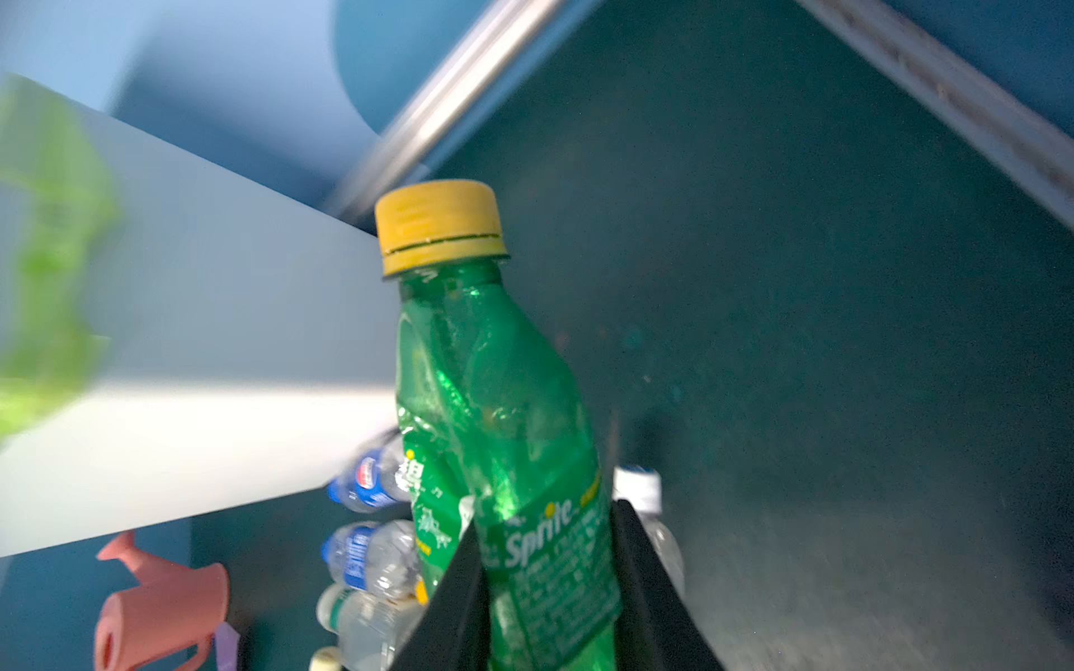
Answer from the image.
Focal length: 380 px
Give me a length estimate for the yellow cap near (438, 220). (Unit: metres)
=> approx. 0.028 m
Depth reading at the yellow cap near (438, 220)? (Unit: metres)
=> approx. 0.083 m
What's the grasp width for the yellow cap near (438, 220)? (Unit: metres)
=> approx. 0.017 m
